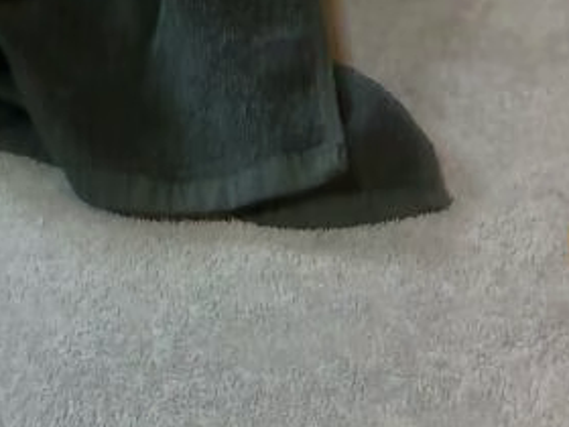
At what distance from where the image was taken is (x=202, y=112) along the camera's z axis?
0.505m

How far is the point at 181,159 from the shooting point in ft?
1.624

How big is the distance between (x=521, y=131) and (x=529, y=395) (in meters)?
0.138

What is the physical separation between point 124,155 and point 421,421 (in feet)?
0.562

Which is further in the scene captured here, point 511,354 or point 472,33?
point 472,33

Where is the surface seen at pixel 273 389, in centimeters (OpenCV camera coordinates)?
(-0.3, 6.0, 41.9)

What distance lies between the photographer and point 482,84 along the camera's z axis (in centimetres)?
53.3

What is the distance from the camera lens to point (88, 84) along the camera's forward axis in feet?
1.690

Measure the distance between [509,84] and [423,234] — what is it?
9.7 centimetres

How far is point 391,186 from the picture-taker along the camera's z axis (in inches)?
18.93

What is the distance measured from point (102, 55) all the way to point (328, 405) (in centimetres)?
19.1

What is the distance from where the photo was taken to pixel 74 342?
0.441 m

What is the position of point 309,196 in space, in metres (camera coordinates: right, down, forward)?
(0.010, -0.007, 0.481)

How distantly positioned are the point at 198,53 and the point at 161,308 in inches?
4.65

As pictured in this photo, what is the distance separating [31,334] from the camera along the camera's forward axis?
0.445 m

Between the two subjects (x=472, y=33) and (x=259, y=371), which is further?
(x=472, y=33)

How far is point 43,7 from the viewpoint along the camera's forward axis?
1.741 ft

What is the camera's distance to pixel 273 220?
475 mm

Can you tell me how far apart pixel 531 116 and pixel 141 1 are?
0.167 meters

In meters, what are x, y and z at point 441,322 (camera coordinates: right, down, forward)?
(0.054, 0.038, 0.434)
